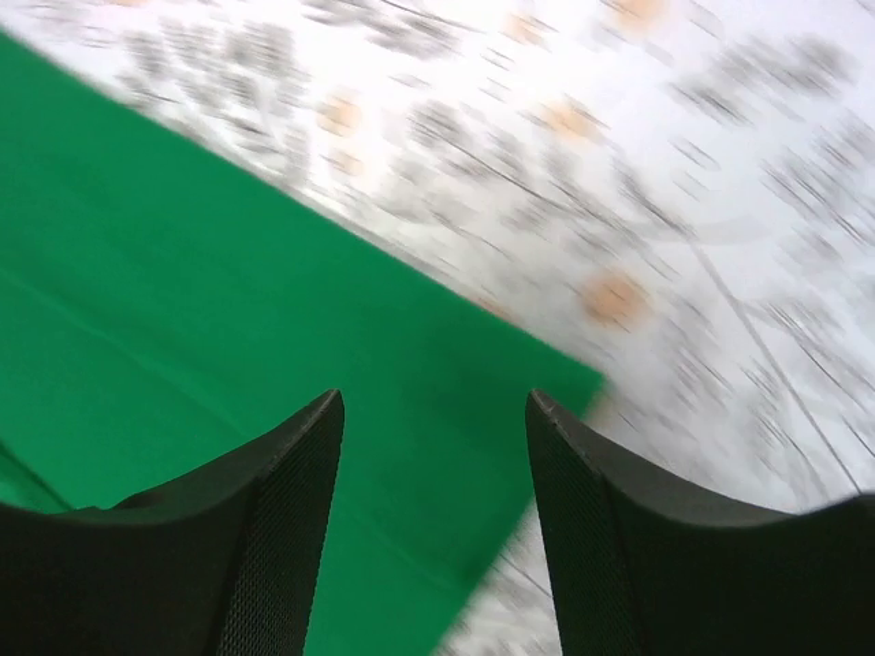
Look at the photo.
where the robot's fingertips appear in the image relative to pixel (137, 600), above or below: above
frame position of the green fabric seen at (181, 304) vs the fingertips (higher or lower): higher
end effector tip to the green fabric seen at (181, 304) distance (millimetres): 139
